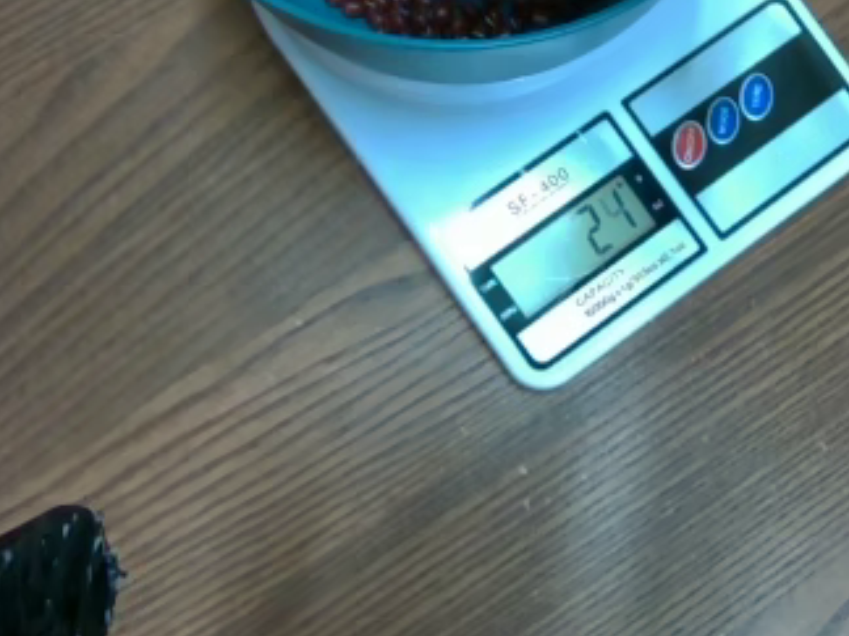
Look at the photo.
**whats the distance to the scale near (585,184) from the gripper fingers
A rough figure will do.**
The scale lies roughly 19 cm from the fingertips.

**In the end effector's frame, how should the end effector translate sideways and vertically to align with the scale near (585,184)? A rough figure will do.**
It's 2 cm to the right and 3 cm down in the gripper's frame.

